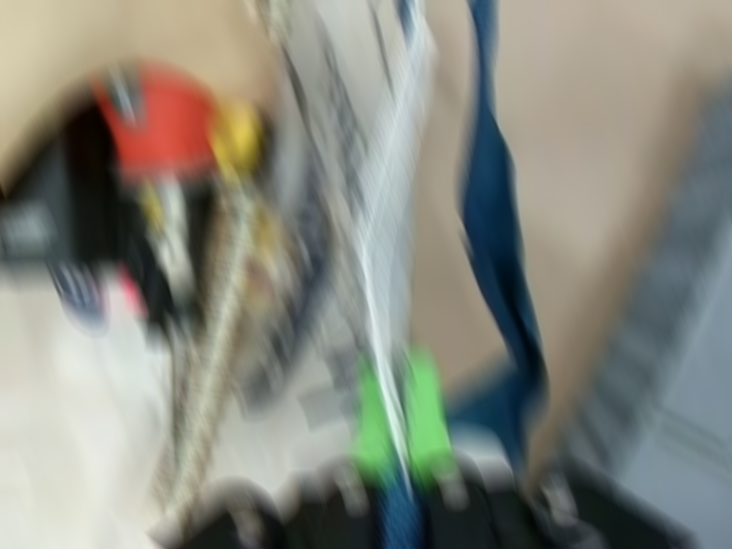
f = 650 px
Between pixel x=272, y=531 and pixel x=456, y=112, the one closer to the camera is pixel x=272, y=531.
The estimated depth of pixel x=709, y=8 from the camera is 0.360 m.
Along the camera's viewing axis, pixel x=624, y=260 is 0.362 m out.
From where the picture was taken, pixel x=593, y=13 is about 0.359 m away.
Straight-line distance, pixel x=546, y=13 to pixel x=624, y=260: 0.151 m.
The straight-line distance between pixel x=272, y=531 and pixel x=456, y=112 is 0.292 m.
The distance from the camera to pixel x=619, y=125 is 0.364 m.
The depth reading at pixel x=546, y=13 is 0.357 m.
